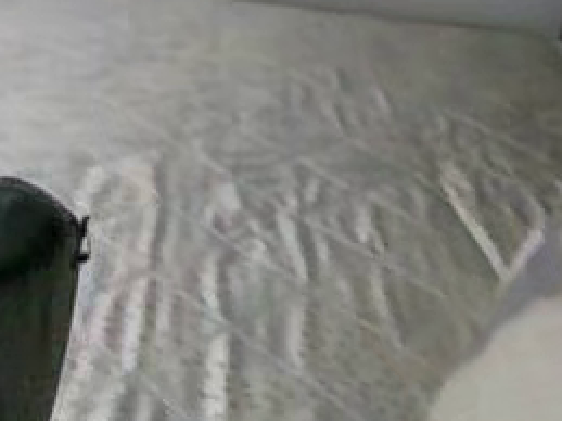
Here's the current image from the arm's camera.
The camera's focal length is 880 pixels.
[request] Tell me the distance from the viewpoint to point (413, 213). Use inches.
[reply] 35.3
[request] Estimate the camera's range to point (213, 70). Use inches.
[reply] 44.3
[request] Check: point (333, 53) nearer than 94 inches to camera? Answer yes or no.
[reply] yes
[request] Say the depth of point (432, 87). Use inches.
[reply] 46.3
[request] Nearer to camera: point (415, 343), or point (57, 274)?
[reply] point (57, 274)
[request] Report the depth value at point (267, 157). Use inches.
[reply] 37.4
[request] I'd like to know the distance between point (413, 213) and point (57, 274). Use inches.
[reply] 32.3
